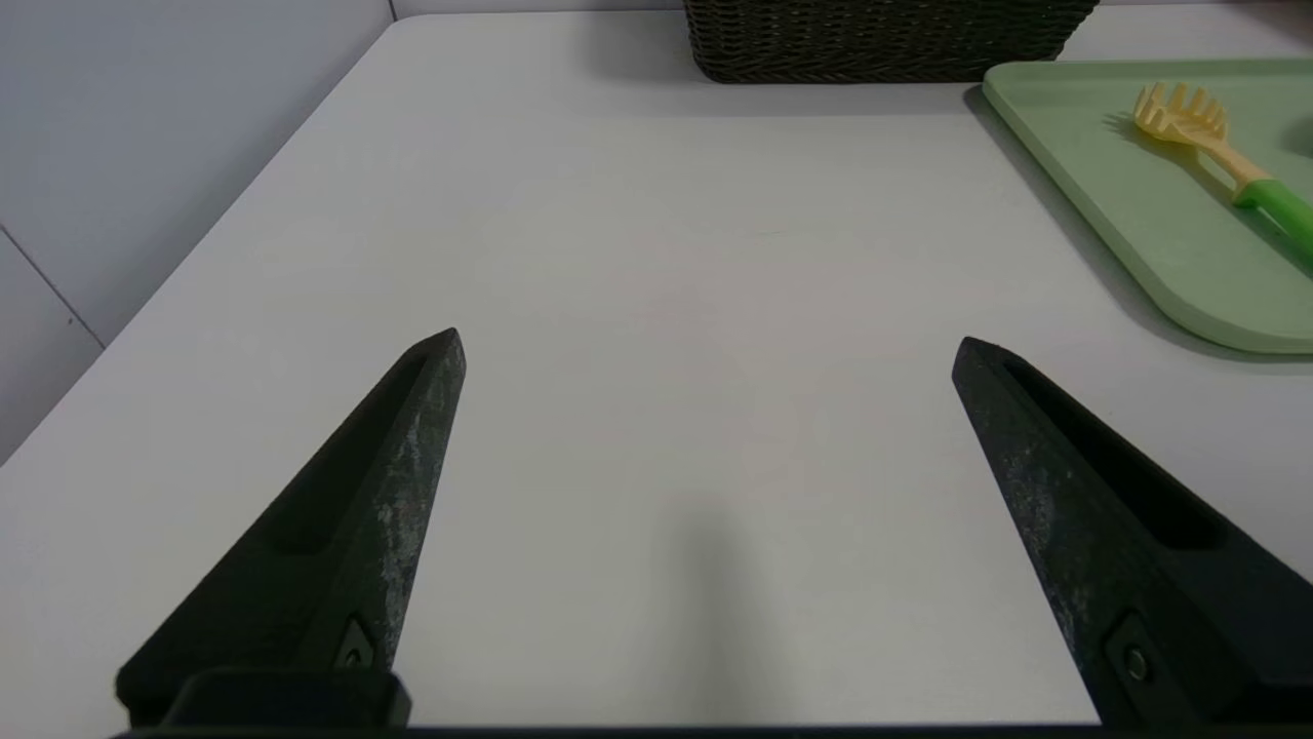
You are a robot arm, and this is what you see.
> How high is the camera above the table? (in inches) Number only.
6.9
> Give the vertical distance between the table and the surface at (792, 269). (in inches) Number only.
0.0
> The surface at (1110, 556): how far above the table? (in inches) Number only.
4.0
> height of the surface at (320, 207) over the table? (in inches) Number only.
0.0
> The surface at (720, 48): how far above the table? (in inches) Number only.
1.0
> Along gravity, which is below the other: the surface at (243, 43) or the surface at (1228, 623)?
surface at (243, 43)
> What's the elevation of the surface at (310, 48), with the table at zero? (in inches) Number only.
0.9
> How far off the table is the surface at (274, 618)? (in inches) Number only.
4.4
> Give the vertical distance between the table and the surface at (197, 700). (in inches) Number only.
4.5
